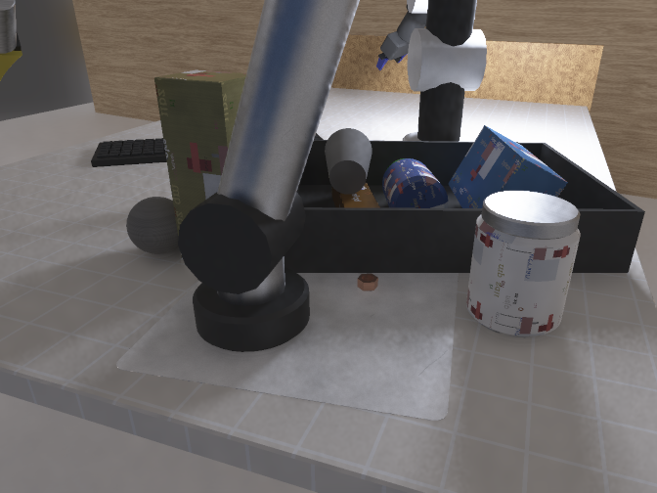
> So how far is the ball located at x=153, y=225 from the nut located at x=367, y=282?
24.4 centimeters
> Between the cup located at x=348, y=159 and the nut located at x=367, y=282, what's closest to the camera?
the nut
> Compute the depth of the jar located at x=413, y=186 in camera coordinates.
60.3 centimeters
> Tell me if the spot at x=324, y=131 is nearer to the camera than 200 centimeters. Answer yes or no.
yes
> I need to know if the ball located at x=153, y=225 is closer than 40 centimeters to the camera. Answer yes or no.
no
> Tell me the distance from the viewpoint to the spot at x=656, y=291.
201.6 centimeters
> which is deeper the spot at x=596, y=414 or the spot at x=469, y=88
the spot at x=469, y=88
